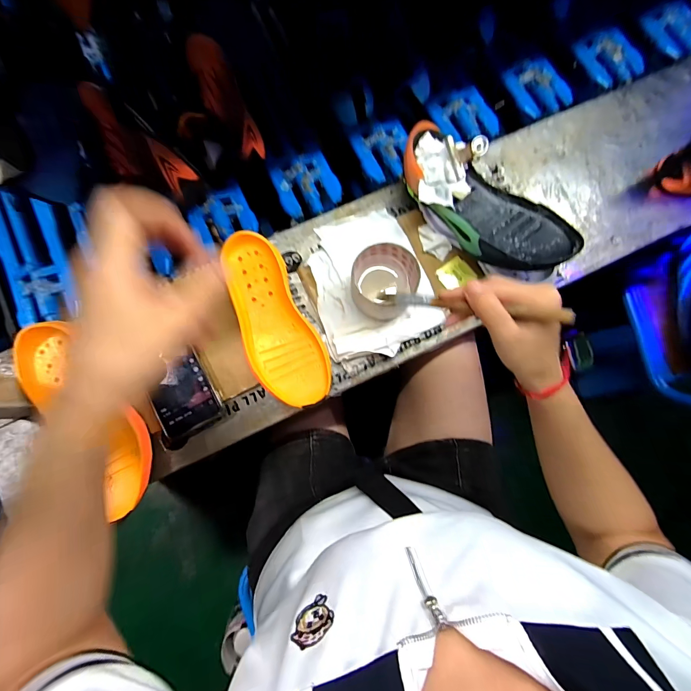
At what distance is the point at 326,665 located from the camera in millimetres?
198

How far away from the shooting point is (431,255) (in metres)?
0.471

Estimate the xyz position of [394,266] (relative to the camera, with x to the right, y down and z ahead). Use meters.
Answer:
(0.061, -0.100, 0.432)

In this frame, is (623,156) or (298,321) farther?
(623,156)

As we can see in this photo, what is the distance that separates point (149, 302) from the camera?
21.0 centimetres

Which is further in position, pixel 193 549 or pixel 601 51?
pixel 193 549

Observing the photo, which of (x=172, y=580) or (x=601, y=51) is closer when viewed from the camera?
(x=601, y=51)

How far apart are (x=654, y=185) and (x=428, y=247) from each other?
366 millimetres

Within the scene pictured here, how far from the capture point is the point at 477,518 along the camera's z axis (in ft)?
0.944

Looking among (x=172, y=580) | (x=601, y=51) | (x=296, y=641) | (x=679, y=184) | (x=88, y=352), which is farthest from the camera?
(x=172, y=580)

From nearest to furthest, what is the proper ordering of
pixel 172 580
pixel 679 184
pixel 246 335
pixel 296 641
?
1. pixel 296 641
2. pixel 246 335
3. pixel 679 184
4. pixel 172 580

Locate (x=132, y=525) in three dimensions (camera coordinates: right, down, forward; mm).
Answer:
(-638, 538, 1022)

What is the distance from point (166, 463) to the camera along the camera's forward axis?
43.1 cm

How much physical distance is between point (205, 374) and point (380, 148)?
1.415 feet

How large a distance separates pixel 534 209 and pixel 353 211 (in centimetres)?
23.4

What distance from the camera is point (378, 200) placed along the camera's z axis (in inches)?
19.41

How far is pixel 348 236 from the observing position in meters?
0.472

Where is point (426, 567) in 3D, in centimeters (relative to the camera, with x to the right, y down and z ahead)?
(6.1, 16.9, 25.9)

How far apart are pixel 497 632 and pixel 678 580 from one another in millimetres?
180

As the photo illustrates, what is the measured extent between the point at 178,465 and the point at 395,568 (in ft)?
1.017

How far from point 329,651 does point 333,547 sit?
7.8 centimetres

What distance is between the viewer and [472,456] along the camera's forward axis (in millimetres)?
502

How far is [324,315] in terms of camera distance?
45.4 cm
